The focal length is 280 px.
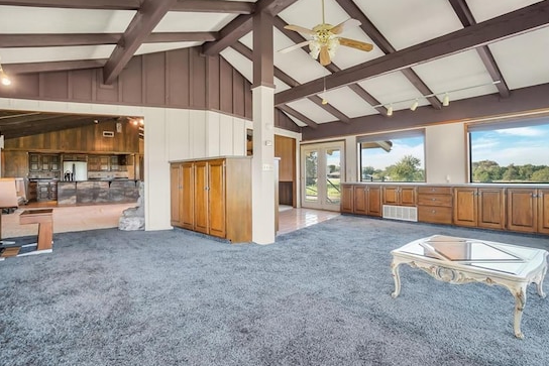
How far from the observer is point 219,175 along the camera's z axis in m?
4.57

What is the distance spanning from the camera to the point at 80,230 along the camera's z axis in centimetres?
577

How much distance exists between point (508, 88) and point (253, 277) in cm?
598

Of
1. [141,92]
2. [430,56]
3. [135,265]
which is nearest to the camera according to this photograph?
[135,265]

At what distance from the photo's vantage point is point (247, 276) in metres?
3.07

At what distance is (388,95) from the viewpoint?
6555mm

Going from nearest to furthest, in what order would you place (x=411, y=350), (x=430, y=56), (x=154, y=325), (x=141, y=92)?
(x=411, y=350) → (x=154, y=325) → (x=430, y=56) → (x=141, y=92)

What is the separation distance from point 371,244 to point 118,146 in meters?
11.7

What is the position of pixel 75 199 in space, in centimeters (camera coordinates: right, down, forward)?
(-703, 55, 1053)

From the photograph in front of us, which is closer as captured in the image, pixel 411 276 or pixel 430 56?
pixel 411 276

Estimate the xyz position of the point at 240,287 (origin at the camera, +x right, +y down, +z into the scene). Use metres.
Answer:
(-0.31, 0.99, 2.77)

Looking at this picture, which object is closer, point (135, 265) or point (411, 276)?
point (411, 276)

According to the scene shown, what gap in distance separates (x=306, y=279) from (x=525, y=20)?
4264mm

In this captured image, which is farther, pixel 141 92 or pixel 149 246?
pixel 141 92

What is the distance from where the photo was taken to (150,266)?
3456mm

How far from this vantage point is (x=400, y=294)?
8.24ft

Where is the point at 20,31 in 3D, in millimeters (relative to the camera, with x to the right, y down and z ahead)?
(-3267, -1961, 3788)

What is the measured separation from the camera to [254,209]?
4599mm

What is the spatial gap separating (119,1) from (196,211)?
3.22 metres

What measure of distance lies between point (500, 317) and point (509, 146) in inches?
201

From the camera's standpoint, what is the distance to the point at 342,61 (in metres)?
5.67

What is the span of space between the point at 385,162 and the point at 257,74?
4.85m

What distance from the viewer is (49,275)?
3.22 metres
